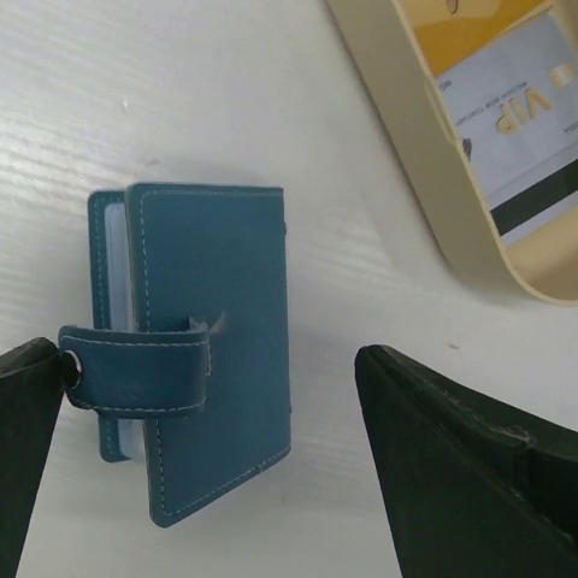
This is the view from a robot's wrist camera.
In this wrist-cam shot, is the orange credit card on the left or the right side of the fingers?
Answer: right
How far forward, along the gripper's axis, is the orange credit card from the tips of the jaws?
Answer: 5.4 inches ahead.
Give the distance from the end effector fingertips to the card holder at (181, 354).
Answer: That's about 0.8 inches.
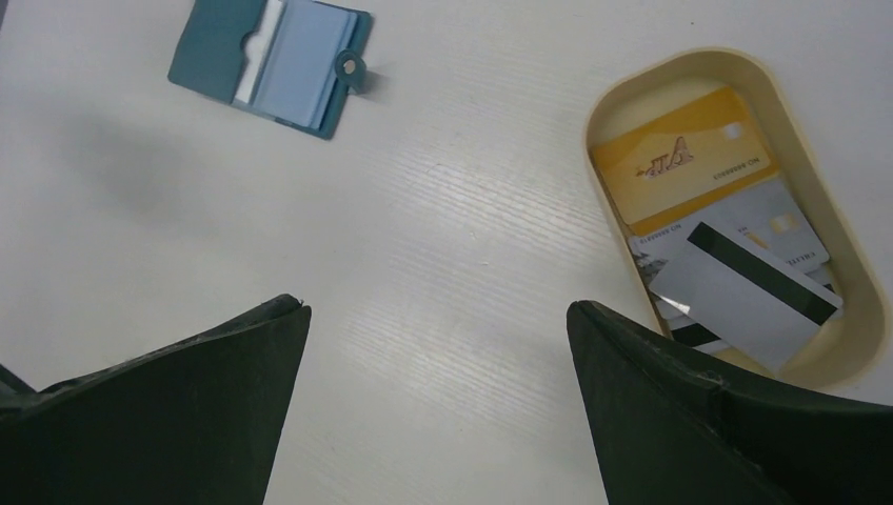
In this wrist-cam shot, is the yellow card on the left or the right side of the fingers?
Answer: right
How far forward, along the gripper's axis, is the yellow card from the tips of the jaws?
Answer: 5.3 inches ahead.
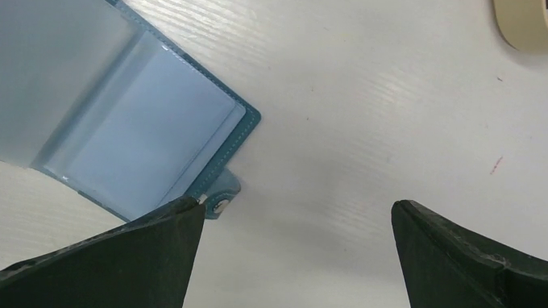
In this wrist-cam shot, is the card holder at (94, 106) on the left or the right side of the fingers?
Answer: left
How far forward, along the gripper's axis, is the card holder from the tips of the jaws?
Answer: 2.7 inches ahead.
